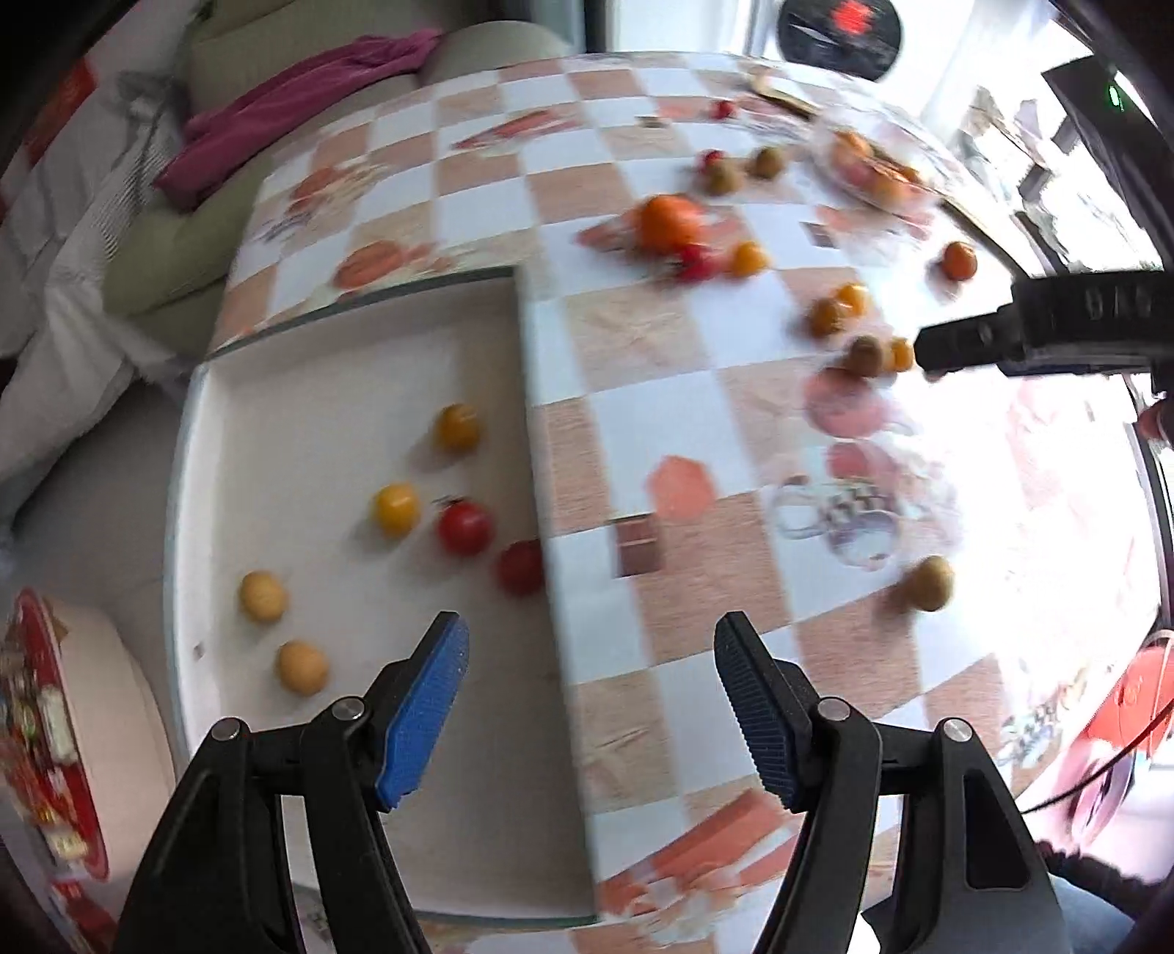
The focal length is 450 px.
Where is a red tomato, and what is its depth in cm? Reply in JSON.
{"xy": [467, 525], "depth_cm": 17.4}
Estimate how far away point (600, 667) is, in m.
0.181
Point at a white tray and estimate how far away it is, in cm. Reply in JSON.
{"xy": [320, 412], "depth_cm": 21.1}
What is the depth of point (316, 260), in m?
0.247
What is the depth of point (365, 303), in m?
0.196
